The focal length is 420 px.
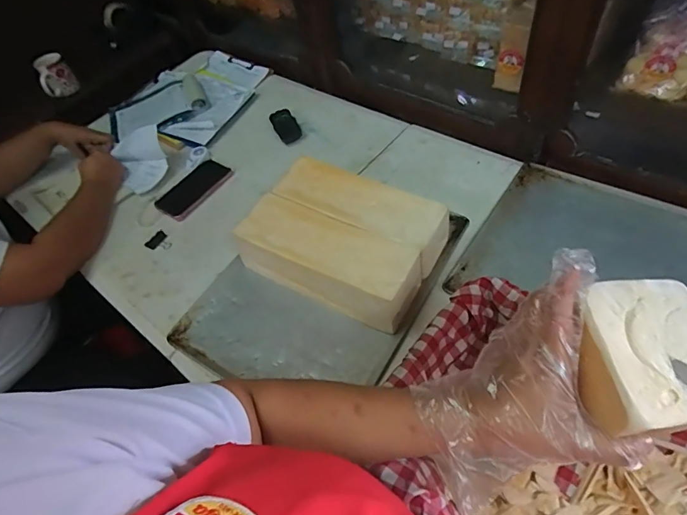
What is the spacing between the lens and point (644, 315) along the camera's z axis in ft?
1.047

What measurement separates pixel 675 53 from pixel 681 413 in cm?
70.5

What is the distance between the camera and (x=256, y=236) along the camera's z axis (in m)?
0.664

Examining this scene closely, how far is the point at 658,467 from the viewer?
0.484m

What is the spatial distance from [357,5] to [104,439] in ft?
3.361

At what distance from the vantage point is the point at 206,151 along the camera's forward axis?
3.092ft

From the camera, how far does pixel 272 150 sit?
0.925 m

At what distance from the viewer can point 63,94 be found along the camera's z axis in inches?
41.54

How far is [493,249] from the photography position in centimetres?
71.7

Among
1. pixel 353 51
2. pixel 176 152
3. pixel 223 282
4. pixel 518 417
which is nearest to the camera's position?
pixel 518 417

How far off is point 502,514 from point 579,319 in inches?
11.86

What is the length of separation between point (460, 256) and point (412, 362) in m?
0.247

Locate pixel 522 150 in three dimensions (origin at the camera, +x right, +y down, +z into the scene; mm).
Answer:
(344, -206, 805)

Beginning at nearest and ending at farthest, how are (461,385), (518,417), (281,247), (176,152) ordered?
(518,417) < (461,385) < (281,247) < (176,152)

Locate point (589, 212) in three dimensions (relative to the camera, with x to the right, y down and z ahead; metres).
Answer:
(0.418, -0.077, 0.718)

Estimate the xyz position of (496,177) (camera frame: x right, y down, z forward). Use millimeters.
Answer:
(290, -152, 799)

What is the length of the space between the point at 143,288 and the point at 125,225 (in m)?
0.180

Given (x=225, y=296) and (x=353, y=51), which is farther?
(x=353, y=51)

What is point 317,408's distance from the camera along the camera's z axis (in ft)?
1.183

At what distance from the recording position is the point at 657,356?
0.303 metres

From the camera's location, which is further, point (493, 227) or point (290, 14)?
point (290, 14)

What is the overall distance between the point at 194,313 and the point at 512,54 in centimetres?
69.6

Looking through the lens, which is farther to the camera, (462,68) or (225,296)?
(462,68)
